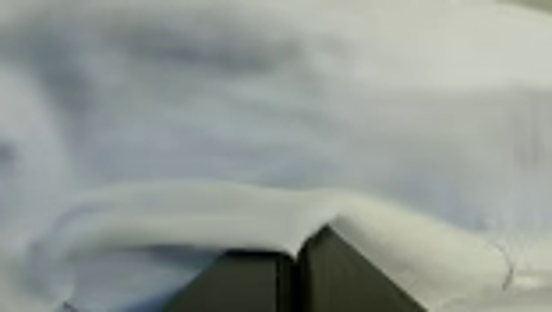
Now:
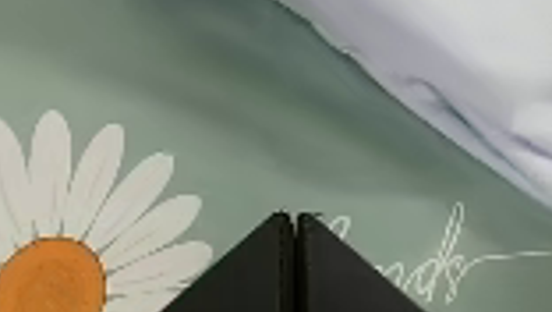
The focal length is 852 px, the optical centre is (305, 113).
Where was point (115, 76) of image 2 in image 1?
out of view
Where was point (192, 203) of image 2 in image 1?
out of view
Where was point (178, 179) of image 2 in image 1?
out of view
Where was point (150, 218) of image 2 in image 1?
out of view
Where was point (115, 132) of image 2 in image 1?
out of view
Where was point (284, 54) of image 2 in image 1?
out of view
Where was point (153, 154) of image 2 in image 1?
out of view
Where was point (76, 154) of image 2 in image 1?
out of view
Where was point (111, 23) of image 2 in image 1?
out of view
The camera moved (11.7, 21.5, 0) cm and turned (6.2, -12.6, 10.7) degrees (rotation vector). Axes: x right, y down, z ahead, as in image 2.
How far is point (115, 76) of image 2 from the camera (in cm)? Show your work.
Match in image 1: out of view, so can't triangulate
Estimated depth ≈ 28.9 cm
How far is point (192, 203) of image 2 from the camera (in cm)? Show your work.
Match in image 1: out of view, so can't triangulate
Estimated depth ≈ 30.6 cm
